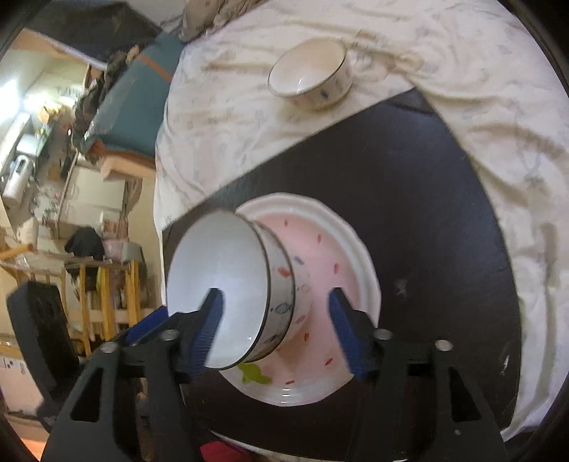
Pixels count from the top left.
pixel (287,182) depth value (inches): 10.1
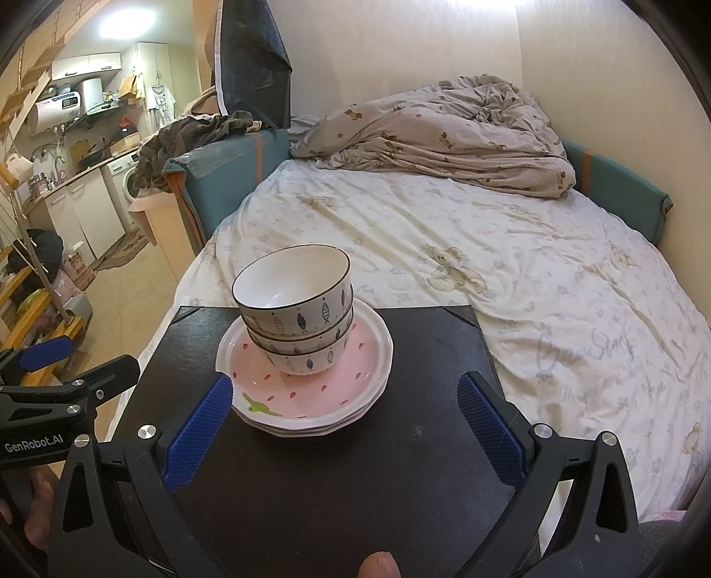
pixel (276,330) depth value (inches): 8.8
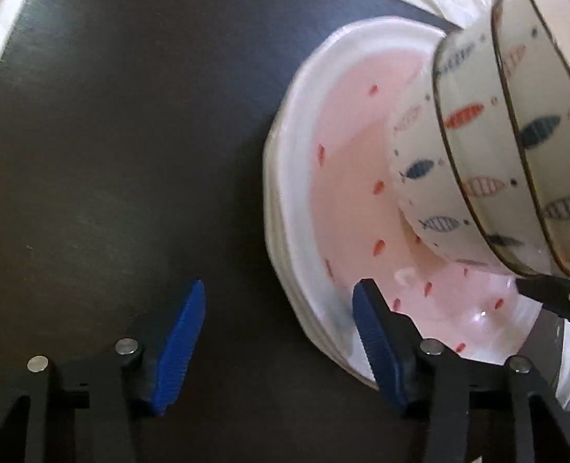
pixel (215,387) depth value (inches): 5.5
